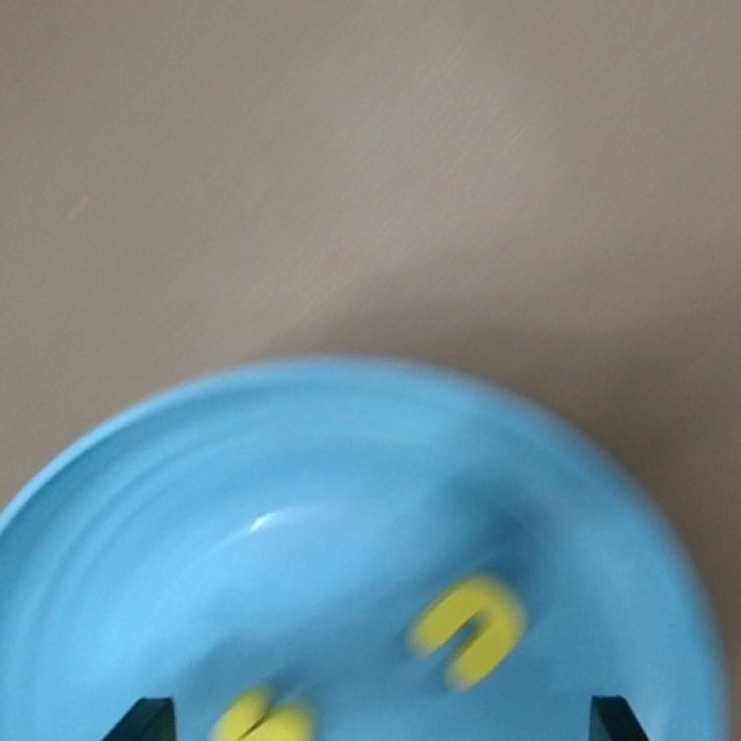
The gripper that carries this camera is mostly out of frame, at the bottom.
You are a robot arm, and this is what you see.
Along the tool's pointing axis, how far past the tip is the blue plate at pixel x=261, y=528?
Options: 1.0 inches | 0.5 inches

1.0 inches

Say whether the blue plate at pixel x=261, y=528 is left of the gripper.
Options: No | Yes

Yes

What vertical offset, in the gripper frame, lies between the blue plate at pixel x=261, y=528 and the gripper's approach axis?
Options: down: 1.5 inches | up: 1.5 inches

up: 1.5 inches

